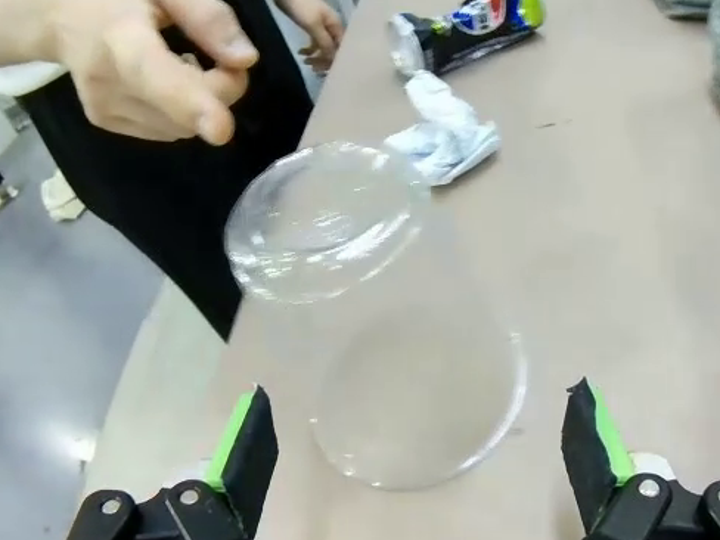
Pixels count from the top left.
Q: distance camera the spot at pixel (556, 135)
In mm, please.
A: 294 mm
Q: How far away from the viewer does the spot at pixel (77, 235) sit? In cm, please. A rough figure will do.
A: 233 cm
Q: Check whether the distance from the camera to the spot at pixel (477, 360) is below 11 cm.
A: No
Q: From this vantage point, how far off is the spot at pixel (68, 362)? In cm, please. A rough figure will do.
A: 177 cm
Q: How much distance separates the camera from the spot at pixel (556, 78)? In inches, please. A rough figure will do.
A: 13 in
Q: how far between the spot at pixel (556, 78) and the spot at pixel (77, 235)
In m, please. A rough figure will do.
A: 2.50 m
